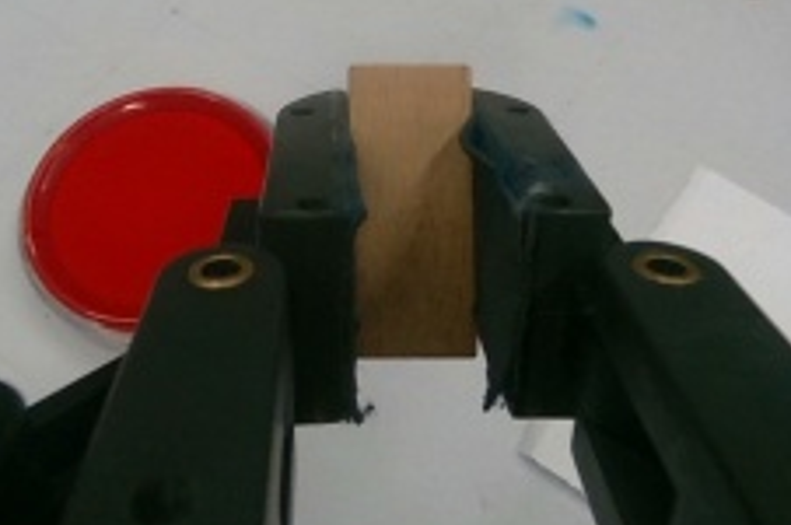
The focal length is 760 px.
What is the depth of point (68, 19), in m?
0.26
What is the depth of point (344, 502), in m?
0.19
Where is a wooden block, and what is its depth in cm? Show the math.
Position in the image: (407, 99)
Endpoints: (410, 67), (414, 354)
Span in pixels = √((414 - 410)² + (354 - 67)²) = 287 px
Actual span ≈ 3.8 cm
Depth = focal length · actual span / span in pixels = 760 · 3.8 / 287 = 10.1 cm
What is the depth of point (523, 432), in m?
0.20
